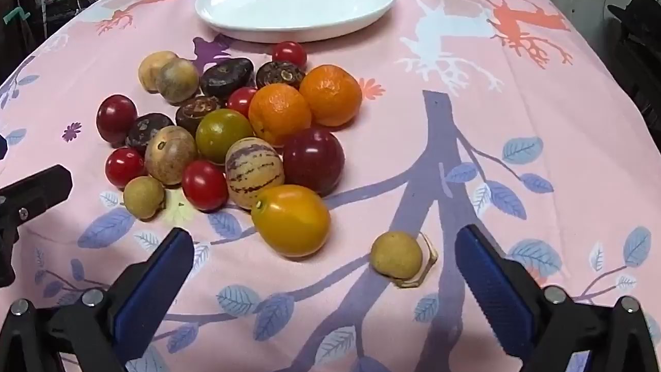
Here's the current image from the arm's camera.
- If the picture were flipped upside down, would the red tomato near column 202, row 180 be above the yellow-green fruit near column 396, row 254?
- no
- If tape were laid horizontally from the left edge of the picture, which would it reach only using more tape, the yellow-green fruit near column 396, row 254 or the yellow tomato near column 291, row 215?
- the yellow-green fruit
- Between the red tomato near column 202, row 180 and the yellow-green fruit near column 396, row 254, which has the larger pixel column number, counting from the image's left edge: the red tomato near column 202, row 180 or the yellow-green fruit near column 396, row 254?
- the yellow-green fruit
